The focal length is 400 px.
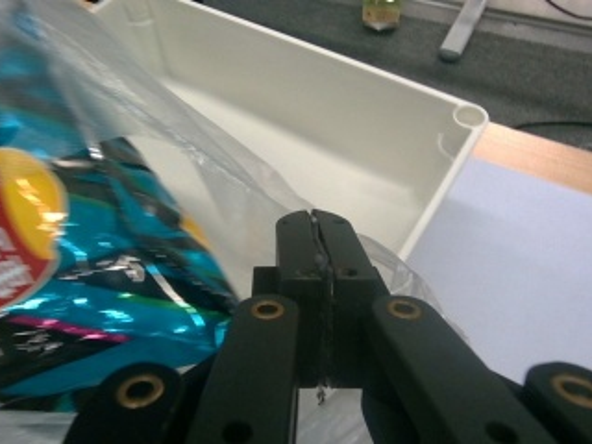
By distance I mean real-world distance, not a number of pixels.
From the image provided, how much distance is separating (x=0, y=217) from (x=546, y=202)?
320mm

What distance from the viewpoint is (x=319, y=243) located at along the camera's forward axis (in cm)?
9.7

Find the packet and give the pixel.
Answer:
(23, 259)

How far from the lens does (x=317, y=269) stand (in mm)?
86

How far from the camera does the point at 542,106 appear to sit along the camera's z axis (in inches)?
46.69

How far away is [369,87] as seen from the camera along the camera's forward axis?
0.26 m

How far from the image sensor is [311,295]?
3.20 inches

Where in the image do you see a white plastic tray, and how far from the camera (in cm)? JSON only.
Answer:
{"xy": [365, 111], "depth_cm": 27.7}

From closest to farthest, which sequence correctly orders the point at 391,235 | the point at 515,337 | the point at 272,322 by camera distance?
the point at 272,322 < the point at 515,337 < the point at 391,235

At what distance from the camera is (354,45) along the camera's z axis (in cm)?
133.4

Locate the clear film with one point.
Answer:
[252,198]

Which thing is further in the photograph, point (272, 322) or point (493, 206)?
point (493, 206)

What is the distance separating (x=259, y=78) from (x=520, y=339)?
25.3 cm

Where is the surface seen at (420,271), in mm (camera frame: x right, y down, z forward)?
(82, 32, 270)

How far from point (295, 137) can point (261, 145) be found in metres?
0.03

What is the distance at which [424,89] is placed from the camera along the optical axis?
0.24 metres

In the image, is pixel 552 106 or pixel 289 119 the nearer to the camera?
pixel 289 119

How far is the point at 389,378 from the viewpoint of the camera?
2.46 inches

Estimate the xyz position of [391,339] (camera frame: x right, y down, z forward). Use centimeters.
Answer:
(1.5, 1.9, 6.4)
